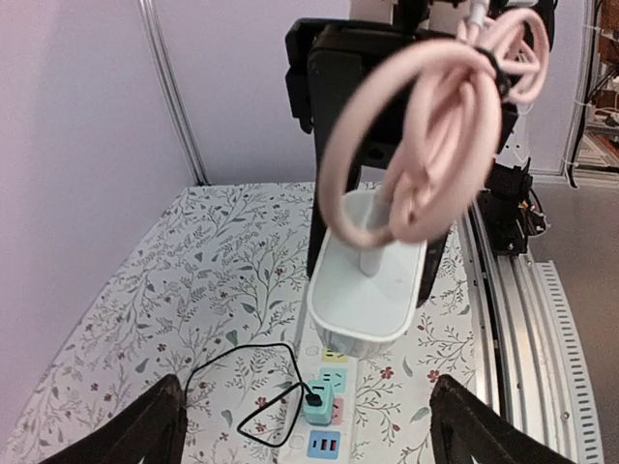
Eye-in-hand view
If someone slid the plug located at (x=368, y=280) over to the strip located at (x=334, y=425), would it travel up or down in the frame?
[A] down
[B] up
A
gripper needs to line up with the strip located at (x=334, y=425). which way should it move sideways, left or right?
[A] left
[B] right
B
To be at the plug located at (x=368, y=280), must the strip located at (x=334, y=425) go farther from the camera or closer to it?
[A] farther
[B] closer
B
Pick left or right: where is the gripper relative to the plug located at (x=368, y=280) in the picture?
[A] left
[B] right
A
